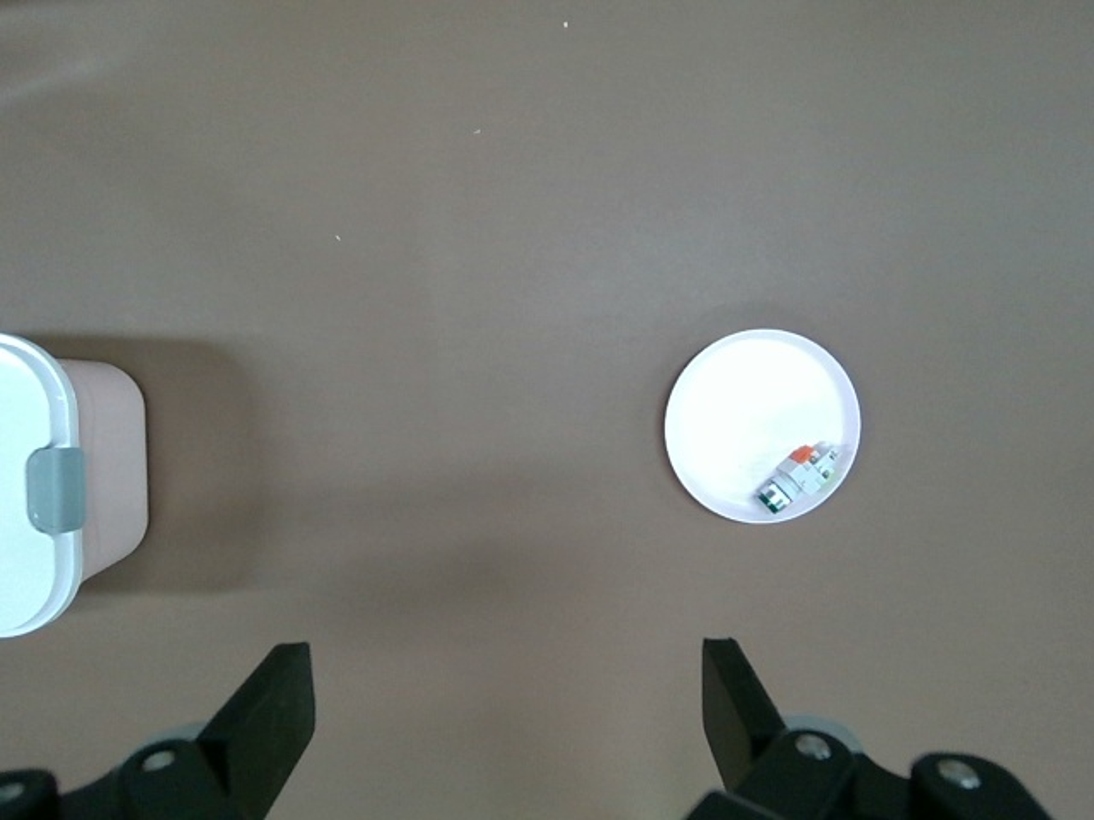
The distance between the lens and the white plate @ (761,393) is 25.0 inches.
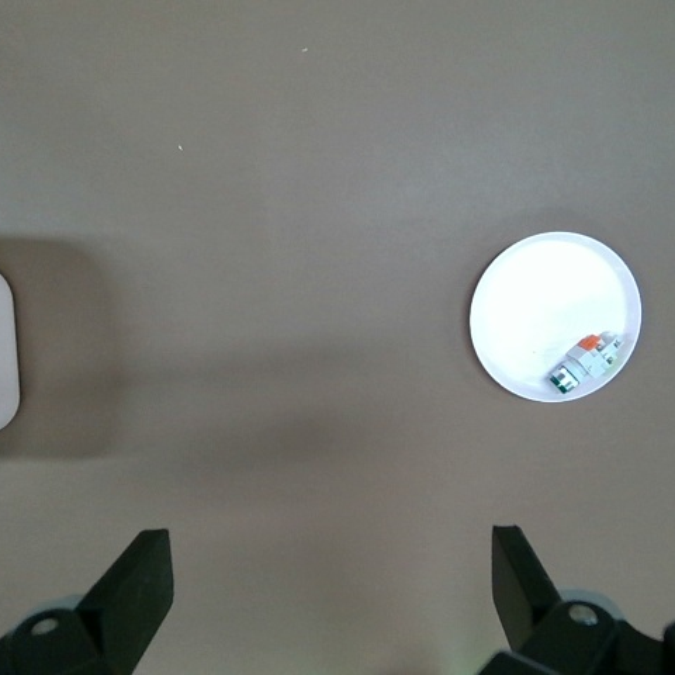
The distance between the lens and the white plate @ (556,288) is 23.4 inches.
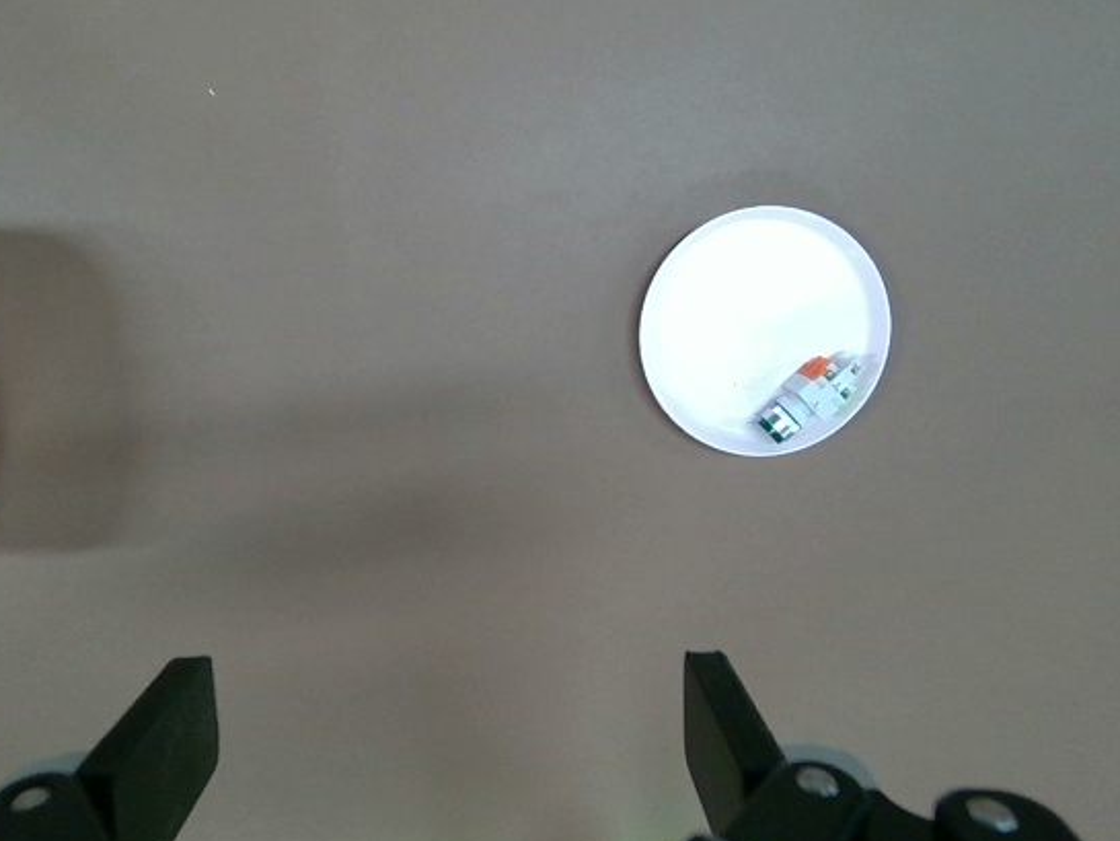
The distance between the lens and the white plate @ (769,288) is 23.3 inches.
